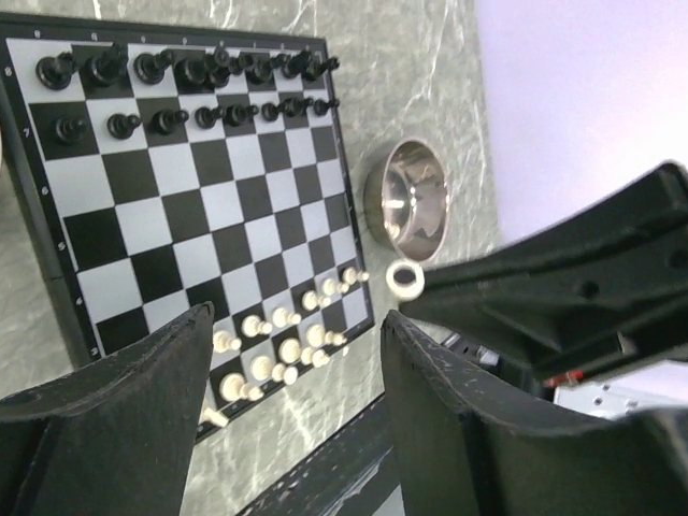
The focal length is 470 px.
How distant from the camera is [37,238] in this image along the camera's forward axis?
0.812 ft

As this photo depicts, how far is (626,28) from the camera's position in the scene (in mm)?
639

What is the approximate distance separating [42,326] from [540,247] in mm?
271

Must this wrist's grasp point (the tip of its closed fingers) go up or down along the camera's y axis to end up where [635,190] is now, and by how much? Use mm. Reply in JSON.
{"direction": "up", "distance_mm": 46}

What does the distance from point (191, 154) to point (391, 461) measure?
40.5 centimetres

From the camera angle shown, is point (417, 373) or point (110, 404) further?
point (417, 373)

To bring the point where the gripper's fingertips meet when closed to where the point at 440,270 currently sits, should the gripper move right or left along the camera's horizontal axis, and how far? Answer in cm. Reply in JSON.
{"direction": "right", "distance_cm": 6.1}

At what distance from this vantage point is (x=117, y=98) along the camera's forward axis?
276 millimetres

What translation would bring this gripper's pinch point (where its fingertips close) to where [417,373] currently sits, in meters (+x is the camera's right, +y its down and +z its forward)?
(0.031, 0.005, -0.052)

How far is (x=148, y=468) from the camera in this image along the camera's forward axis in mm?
90

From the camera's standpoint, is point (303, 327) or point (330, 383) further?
point (330, 383)

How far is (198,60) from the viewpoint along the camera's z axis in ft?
1.026

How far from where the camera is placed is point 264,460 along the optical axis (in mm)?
392

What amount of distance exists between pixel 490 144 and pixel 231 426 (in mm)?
628

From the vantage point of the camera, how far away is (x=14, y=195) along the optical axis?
0.247 metres

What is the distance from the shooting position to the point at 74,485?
6.2 centimetres

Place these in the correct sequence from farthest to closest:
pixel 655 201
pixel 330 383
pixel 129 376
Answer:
pixel 330 383, pixel 655 201, pixel 129 376

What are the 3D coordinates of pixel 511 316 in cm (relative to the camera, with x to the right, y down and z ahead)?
(7.7, 2.7, 21.9)

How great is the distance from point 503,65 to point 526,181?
0.186 m

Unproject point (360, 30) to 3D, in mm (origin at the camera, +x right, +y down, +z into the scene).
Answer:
(17, -241, 493)

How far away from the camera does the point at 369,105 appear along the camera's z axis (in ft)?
1.662

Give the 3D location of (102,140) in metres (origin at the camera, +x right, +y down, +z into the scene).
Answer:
(-0.145, -0.071, 0.269)

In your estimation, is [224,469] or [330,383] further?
[330,383]

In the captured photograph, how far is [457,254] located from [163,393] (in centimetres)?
60.7

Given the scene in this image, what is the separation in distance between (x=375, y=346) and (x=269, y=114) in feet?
0.902

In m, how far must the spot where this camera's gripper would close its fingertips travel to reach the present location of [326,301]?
0.260

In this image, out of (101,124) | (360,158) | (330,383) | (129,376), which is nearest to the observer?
(129,376)
